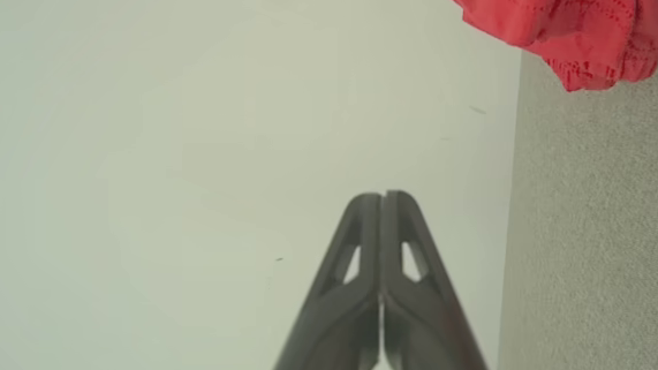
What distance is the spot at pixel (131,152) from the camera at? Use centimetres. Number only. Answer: 66.8
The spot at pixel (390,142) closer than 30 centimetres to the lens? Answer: no
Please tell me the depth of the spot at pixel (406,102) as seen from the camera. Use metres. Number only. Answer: 0.610
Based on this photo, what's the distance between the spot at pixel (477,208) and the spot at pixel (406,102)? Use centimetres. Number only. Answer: 15.2
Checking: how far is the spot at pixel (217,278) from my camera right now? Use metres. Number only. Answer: 0.714
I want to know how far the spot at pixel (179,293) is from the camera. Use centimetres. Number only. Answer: 72.7
